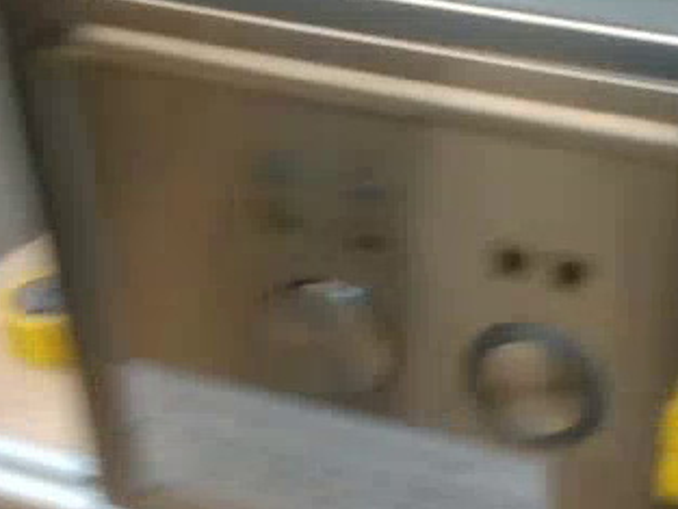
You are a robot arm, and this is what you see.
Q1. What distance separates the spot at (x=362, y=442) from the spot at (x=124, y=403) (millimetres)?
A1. 43 millimetres

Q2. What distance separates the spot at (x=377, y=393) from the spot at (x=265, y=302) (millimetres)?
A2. 22 millimetres

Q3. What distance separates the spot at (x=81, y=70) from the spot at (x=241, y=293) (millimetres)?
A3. 39 millimetres

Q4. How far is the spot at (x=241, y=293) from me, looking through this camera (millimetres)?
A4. 205 millimetres

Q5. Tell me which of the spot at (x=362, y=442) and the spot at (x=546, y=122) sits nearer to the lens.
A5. The spot at (x=546, y=122)

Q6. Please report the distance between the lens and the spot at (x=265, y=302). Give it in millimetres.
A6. 204 millimetres

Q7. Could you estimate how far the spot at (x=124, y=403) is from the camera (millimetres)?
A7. 225 millimetres

